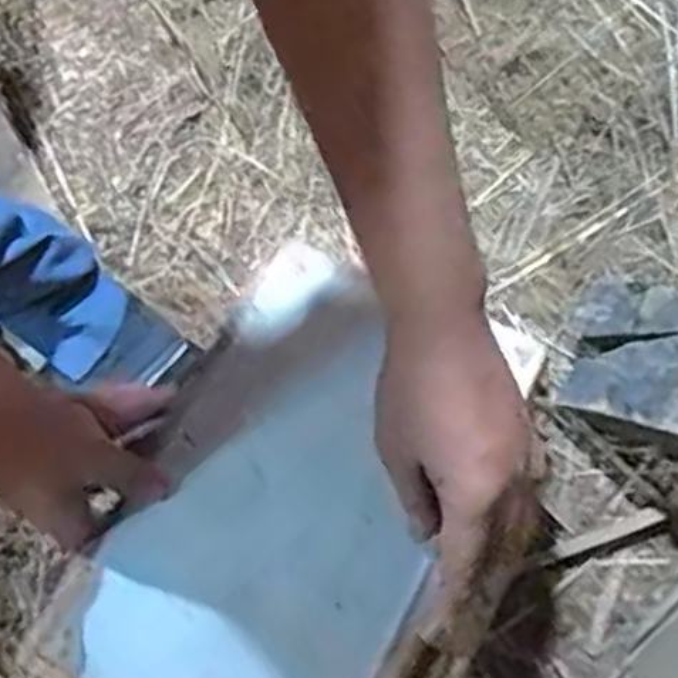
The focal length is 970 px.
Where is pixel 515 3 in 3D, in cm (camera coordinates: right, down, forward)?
(20.0, -38.1, 104.7)

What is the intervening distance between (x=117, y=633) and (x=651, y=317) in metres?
0.48

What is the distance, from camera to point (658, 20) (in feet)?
3.23

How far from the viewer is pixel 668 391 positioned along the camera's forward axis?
76.2cm

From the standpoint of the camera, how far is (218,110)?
1.04 meters

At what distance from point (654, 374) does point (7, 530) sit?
0.60 m

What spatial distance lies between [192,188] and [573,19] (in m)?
0.46

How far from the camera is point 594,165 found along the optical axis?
0.98 metres

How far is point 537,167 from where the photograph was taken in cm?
100.4

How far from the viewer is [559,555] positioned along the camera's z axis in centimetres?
90.6

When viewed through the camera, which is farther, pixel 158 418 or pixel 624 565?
pixel 624 565

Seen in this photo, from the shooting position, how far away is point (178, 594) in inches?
22.65

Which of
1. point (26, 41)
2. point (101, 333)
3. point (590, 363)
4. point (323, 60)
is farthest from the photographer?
point (26, 41)

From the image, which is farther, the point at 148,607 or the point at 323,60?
the point at 148,607

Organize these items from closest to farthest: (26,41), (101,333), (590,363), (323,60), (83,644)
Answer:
1. (323,60)
2. (83,644)
3. (590,363)
4. (101,333)
5. (26,41)

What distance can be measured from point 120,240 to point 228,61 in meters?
0.23

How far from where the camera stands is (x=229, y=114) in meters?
1.03

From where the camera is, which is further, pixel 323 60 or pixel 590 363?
pixel 590 363

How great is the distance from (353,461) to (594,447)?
0.40 meters

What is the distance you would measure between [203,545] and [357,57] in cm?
31.3

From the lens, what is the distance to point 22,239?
2.782 feet

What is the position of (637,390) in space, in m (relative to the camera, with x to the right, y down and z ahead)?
(0.245, 0.040, 0.795)

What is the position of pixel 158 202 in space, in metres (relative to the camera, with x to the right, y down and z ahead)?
(-0.192, -0.148, 1.030)
